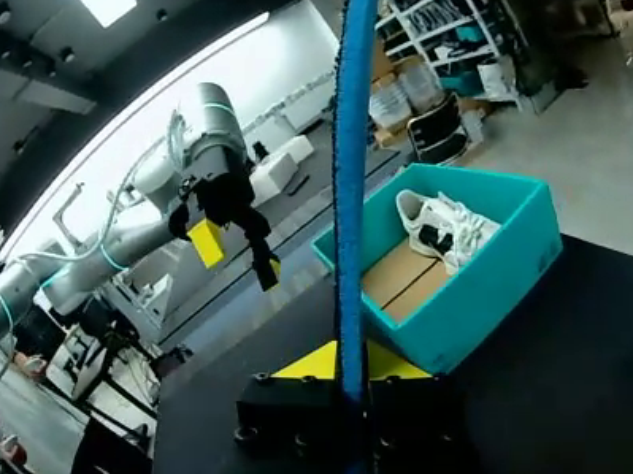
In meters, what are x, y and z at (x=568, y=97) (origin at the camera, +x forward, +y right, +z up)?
(2.220, 2.297, 1.283)

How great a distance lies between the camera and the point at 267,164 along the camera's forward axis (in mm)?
2233

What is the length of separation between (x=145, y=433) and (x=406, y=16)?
4.895 metres

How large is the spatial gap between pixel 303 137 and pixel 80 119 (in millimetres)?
3700

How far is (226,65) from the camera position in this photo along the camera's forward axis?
406.9cm

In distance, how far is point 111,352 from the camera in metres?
1.722

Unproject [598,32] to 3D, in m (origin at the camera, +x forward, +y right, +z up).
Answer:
(2.716, 3.889, 2.880)

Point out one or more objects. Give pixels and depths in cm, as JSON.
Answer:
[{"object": "insole", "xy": [352, 195], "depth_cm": 7.9}]

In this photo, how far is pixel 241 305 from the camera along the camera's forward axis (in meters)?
1.189

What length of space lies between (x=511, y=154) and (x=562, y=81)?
4.158 feet

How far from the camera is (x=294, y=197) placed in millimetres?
1664

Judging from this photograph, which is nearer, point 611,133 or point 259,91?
point 611,133

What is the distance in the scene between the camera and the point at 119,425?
1.996 m

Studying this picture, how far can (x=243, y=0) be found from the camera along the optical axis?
12.513ft

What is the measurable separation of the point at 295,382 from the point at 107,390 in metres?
4.800

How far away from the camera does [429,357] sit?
389mm

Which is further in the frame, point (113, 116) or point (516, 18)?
point (113, 116)
